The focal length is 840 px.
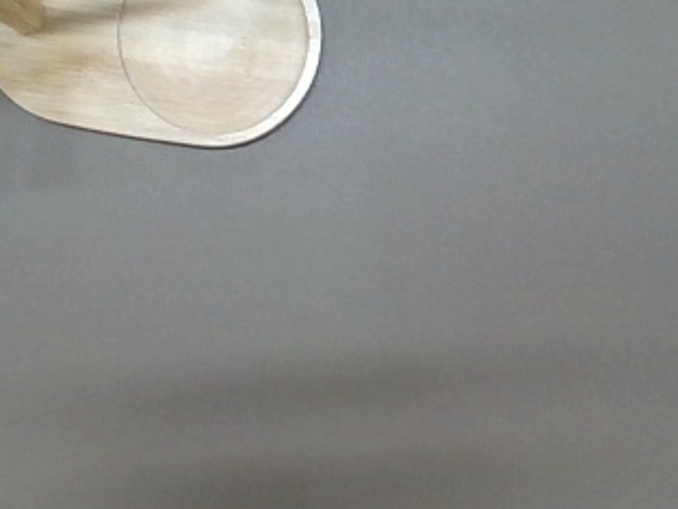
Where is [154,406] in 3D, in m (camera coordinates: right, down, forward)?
(-0.125, 0.103, 0.559)

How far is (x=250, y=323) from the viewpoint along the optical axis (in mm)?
557

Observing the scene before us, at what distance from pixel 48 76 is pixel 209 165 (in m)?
0.116

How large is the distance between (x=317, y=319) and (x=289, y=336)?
0.073 ft

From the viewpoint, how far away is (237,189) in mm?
551

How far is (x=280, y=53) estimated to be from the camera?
1.762 ft

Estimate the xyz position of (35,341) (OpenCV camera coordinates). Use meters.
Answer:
(-0.204, 0.058, 0.555)

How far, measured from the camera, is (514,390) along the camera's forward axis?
56.4 centimetres

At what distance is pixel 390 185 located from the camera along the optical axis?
0.553 metres

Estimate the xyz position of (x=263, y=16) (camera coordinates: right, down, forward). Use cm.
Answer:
(-4.8, -14.9, 53.6)

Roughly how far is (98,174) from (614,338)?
0.358m

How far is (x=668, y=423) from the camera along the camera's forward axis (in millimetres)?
568

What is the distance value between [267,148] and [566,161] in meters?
0.194

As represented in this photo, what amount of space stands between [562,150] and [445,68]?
0.093 m

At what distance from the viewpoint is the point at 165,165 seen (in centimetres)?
54.9

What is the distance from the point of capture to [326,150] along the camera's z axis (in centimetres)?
55.1

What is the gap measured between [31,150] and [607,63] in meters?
0.377

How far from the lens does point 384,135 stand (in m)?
0.551
